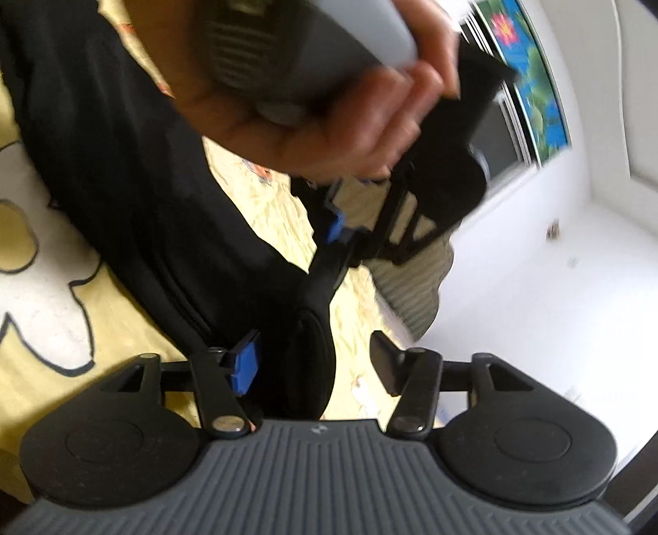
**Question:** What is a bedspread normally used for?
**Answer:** Covering a bed

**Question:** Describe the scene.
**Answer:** A tilted view of a room shows a long black piece of fabric lying on yellow printed bedding. A hand holds a grey and dark device above it, and black gripper parts with blue pieces are visible. White walls and a colourful flower picture are in the background.

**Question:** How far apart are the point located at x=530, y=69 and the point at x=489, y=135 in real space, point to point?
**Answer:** approx 61.8 cm

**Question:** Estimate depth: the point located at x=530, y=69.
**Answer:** It's 139.5 cm away.

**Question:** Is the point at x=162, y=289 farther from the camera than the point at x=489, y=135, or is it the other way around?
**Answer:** It's the point at x=489, y=135.

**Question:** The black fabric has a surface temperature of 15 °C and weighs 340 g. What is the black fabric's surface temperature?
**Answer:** 15 °C

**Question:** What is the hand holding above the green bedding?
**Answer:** The bedding is actually yellow, and the hand is holding a grey and dark device.

